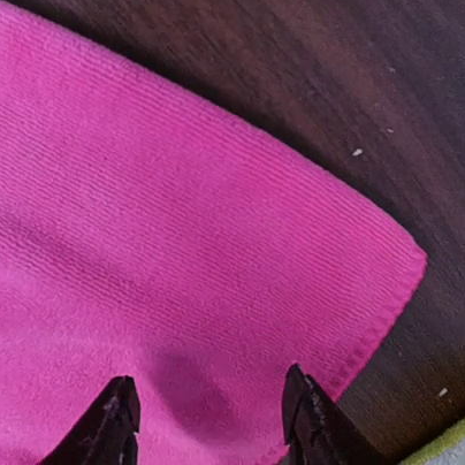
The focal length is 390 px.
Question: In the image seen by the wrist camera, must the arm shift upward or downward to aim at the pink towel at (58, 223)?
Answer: up

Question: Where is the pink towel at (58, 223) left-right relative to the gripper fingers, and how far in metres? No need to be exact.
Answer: left 0.04 m

